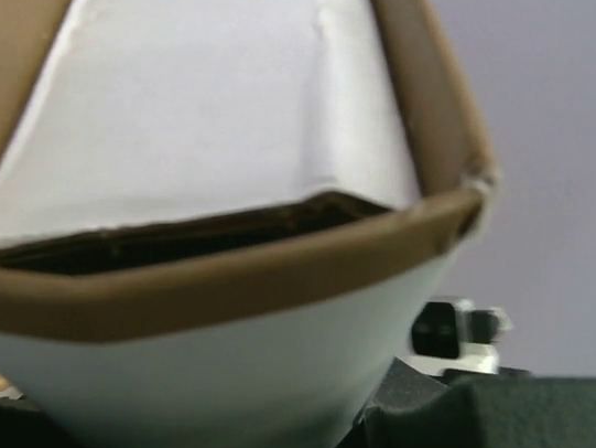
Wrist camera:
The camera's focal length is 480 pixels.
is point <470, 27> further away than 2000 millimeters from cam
no
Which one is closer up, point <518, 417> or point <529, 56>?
point <518, 417>
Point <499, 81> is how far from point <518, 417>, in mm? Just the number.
776
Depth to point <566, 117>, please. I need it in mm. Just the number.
675
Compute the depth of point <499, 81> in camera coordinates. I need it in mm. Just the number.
721
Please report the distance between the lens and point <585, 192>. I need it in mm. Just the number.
666
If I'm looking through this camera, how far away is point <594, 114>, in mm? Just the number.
658
